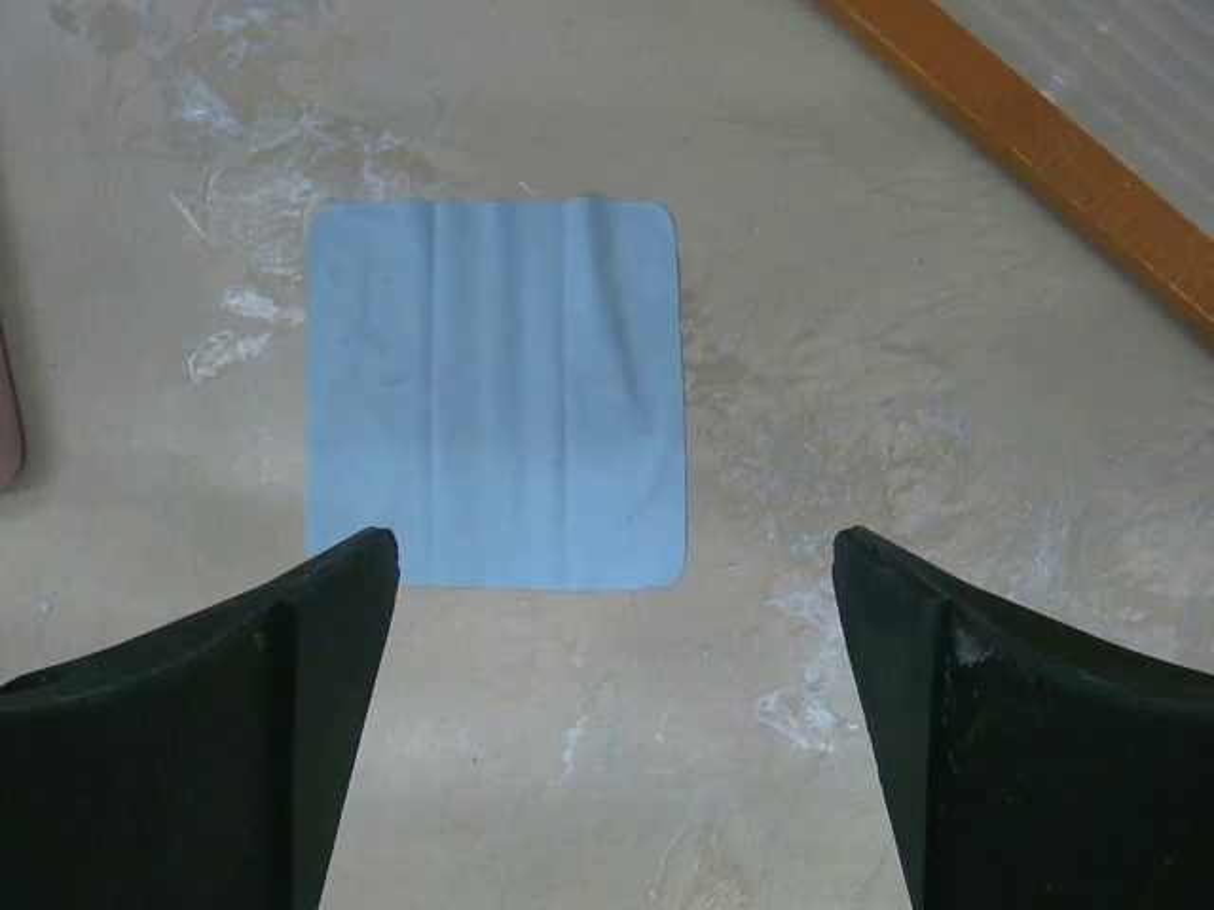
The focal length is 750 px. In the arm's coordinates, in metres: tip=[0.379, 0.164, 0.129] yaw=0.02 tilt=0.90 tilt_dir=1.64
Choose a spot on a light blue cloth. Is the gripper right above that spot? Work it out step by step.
Light blue cloth: at (494, 389)
Spot straight below the gripper: (639, 512)
Offset right in the image ≈ -0.051 m
Offset up in the image ≈ 0.044 m
Image right, in the arm's axes = (cos(yaw), sin(yaw)) = (cos(0.02), sin(0.02)) = (1.000, 0.020)
Image up, in the arm's axes = (-sin(yaw), cos(yaw)) = (-0.020, 1.000)
Move = offset right * image right + offset up * image up = -0.051 * (1.000, 0.020) + 0.044 * (-0.020, 1.000) = (-0.052, 0.043) m
Target = tip + move = (0.379, 0.164) + (-0.052, 0.043) = (0.327, 0.207) m
Length of the move = sqrt((-0.052)^2 + 0.043^2) = 0.067 m
Lined up (within 0.02 m)? 0.067 >= 0.02, so no
